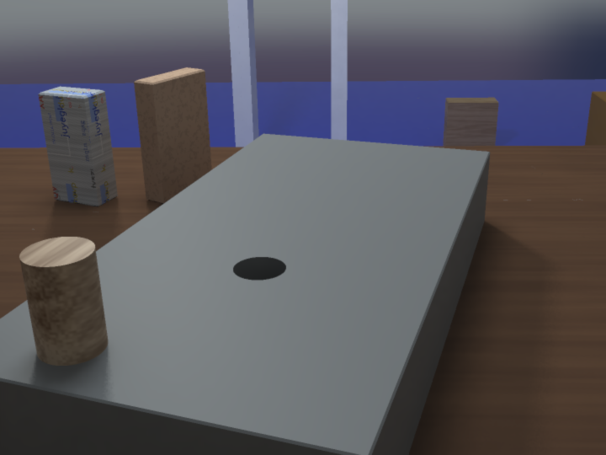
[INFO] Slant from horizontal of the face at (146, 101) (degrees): 90
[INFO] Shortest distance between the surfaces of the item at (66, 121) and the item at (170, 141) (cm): 1.6
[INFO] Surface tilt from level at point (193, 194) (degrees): 0
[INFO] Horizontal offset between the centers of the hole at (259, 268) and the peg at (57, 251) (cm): 6.2
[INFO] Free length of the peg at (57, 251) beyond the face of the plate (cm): 2.6
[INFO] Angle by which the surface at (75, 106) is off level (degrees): 90
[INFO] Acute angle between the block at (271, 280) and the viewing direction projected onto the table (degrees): 20
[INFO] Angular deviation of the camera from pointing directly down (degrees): 67
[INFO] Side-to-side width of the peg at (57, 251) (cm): 1.7
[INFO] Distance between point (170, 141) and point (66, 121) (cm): 5.0
